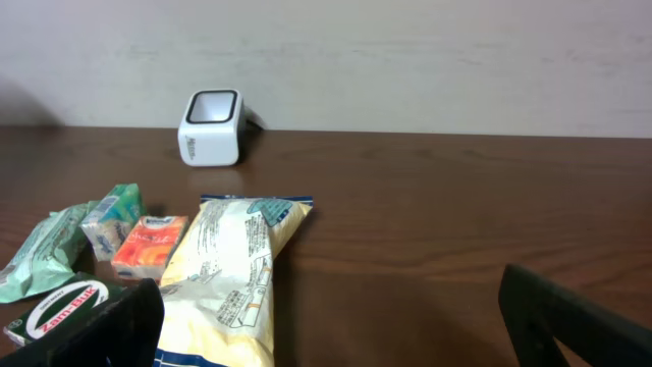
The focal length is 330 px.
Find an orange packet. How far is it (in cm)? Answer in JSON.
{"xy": [155, 236], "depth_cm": 32.9}
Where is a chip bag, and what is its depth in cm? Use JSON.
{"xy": [216, 280], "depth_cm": 26.4}
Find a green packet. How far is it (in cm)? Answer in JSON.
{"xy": [37, 271], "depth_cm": 29.2}
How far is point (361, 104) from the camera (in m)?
0.59
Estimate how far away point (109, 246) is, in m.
0.32
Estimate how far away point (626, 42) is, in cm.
49.7
